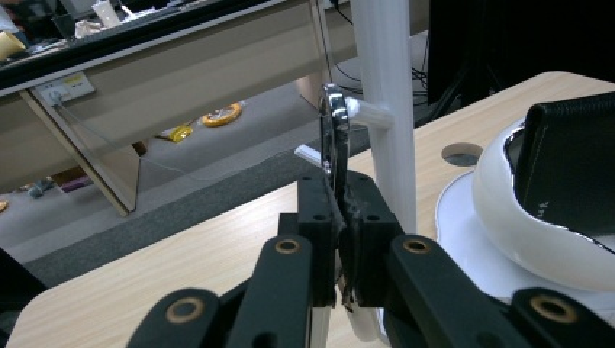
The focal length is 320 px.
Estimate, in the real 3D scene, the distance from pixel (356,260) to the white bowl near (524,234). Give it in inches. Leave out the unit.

6.9

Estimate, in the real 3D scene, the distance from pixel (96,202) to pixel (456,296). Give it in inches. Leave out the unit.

77.0

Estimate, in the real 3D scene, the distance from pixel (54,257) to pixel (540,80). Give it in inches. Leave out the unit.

70.6

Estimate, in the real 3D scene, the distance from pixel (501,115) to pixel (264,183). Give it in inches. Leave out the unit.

49.6

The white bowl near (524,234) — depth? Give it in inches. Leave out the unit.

7.9

